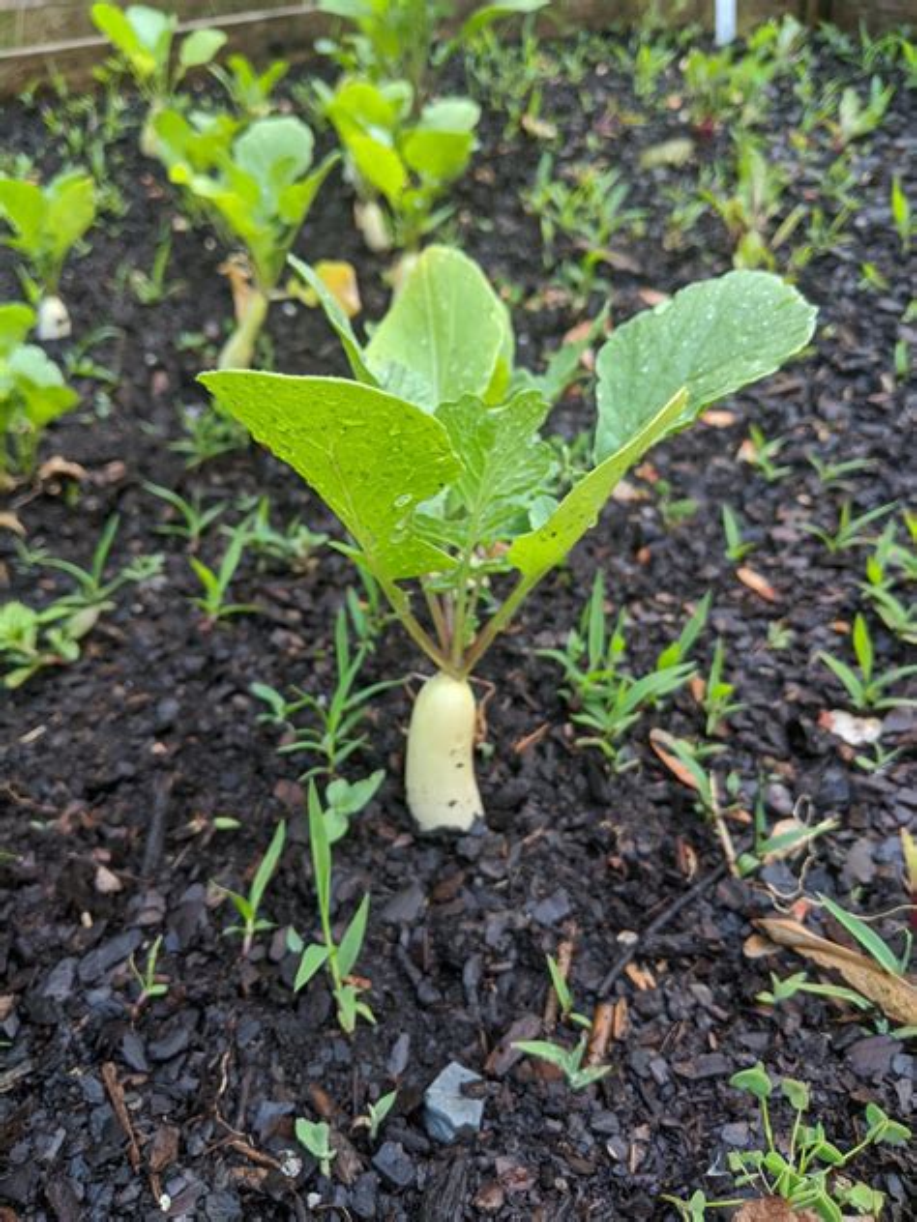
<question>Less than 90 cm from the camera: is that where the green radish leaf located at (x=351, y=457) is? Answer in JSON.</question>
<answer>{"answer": true}</answer>
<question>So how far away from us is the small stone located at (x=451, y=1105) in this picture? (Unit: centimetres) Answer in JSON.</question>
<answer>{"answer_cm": 46.6}</answer>
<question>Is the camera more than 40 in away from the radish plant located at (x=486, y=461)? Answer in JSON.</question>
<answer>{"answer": false}</answer>
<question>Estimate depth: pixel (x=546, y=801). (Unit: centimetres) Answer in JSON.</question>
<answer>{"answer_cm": 55.6}</answer>
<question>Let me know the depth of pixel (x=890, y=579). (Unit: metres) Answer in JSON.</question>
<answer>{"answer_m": 0.627}</answer>
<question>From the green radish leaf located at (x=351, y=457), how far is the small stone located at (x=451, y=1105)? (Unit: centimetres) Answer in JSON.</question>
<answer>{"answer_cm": 21.1}</answer>
